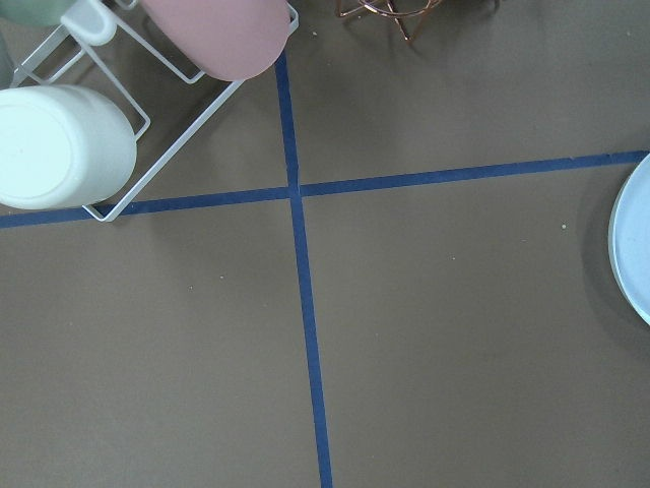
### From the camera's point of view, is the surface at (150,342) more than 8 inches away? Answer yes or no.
Yes

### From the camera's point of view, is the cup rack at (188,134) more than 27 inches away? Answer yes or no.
No

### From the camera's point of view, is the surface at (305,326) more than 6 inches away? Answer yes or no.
Yes

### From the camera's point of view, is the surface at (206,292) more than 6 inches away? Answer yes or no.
Yes

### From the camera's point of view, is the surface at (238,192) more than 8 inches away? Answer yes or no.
Yes

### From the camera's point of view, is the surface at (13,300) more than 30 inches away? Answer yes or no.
No

